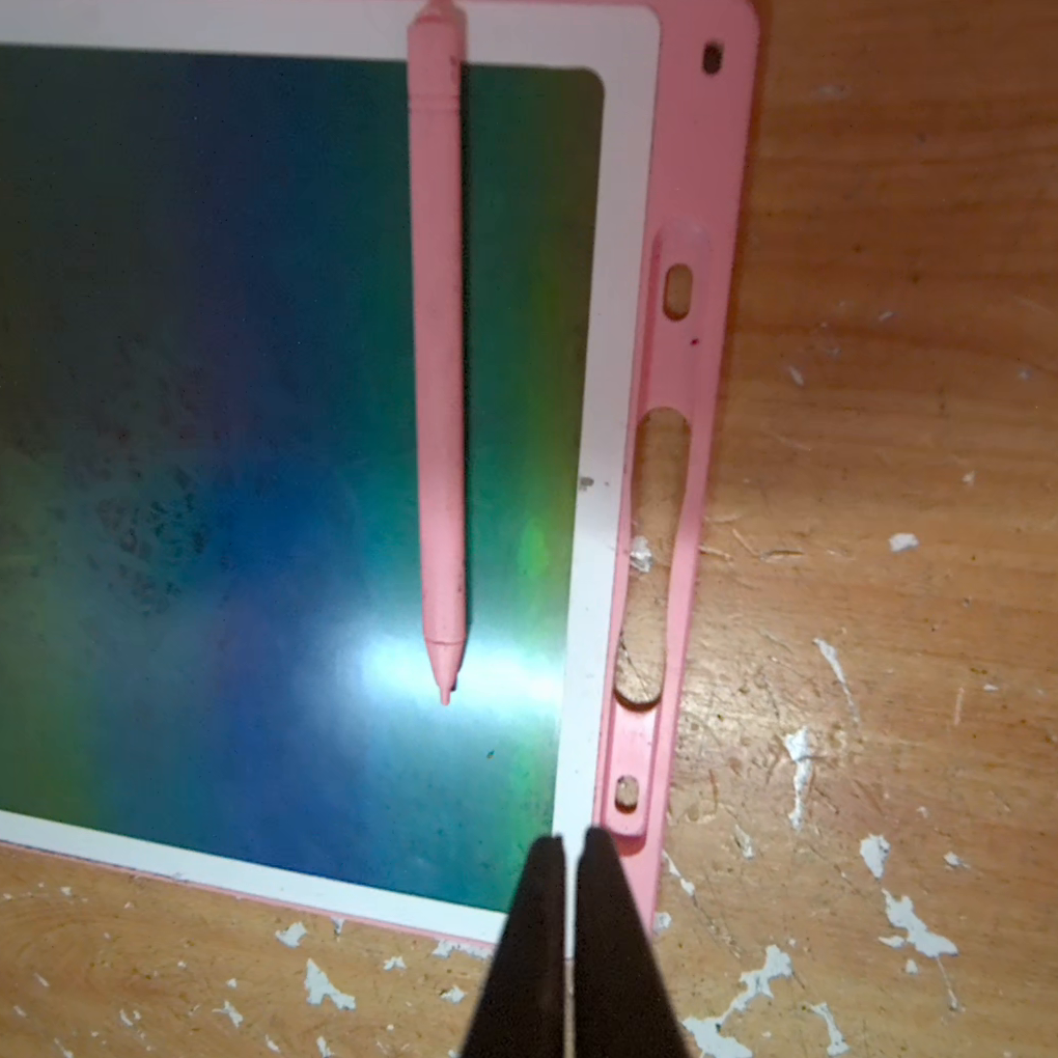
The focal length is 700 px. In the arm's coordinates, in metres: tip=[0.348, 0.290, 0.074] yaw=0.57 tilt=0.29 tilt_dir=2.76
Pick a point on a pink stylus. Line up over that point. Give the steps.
Pink stylus: at (439, 25)
Going straight down, the gripper lands at: (625, 670)
Offset right in the image ≈ -0.035 m
Offset up in the image ≈ 0.115 m
Image right, in the arm's axes = (cos(yaw), sin(yaw)) = (cos(0.57), sin(0.57)) = (0.842, 0.540)
Image up, in the arm's axes = (-sin(yaw), cos(yaw)) = (-0.540, 0.842)
Move = offset right · image right + offset up · image up = -0.035 · (0.842, 0.540) + 0.115 · (-0.540, 0.842) = (-0.092, 0.078) m
New position = tip + move = (0.348, 0.290) + (-0.092, 0.078) = (0.256, 0.368) m
Distance to move = √((-0.092)² + 0.078²) = 0.121 m
Lined up before moving (within 0.02 m)? 0.121 ≥ 0.02, so no
